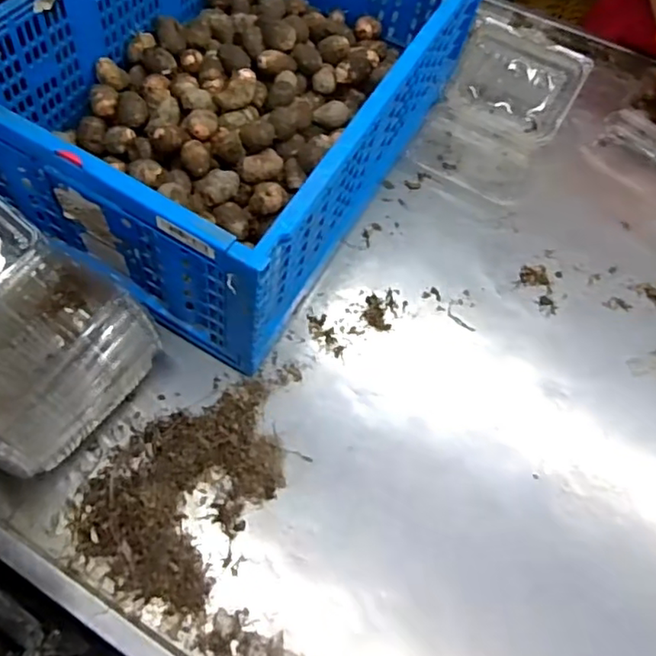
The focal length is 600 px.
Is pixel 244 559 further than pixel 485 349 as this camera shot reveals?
No

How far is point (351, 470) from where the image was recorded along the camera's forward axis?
2.074ft

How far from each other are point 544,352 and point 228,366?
363 millimetres

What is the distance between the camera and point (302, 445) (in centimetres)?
63.4

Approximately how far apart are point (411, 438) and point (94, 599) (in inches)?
12.98

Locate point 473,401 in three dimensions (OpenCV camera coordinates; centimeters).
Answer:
(15.5, 7.4, 68.2)

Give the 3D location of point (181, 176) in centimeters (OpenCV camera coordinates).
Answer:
(-17.3, -18.0, 67.2)

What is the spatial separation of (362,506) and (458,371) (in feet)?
0.61

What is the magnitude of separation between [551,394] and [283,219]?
1.273ft

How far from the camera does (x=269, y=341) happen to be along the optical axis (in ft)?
2.15

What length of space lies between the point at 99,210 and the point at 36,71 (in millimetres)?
218

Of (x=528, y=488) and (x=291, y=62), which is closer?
(x=528, y=488)

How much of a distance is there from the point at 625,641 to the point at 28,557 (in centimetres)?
53.3

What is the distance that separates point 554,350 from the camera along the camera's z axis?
2.380 ft

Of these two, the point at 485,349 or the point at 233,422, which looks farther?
the point at 485,349

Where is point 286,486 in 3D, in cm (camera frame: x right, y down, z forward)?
(-4.4, 15.0, 61.5)

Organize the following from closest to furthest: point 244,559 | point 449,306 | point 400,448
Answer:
point 244,559 → point 400,448 → point 449,306

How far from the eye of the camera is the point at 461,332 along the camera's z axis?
71.7 centimetres

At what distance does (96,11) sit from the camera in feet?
2.15

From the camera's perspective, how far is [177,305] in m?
0.62

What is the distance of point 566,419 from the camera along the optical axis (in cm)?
68.9

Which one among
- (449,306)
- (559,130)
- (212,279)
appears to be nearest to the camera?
(212,279)

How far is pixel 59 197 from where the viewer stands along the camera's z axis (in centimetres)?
57.0
